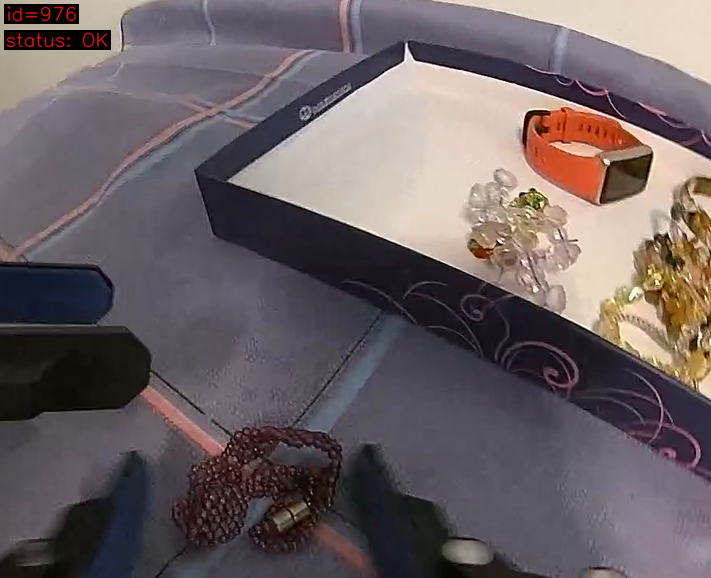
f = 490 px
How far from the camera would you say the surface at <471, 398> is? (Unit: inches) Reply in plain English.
Approximately 5.5 in.
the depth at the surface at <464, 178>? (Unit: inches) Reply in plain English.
It's about 8.5 in away.
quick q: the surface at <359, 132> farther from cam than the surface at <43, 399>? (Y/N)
Y
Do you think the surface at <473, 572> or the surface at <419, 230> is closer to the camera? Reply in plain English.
The surface at <473, 572> is closer.
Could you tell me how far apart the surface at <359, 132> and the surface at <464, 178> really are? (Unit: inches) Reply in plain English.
I get 2.5 in.
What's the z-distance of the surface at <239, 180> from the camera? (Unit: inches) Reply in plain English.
About 7.7 in from the camera.
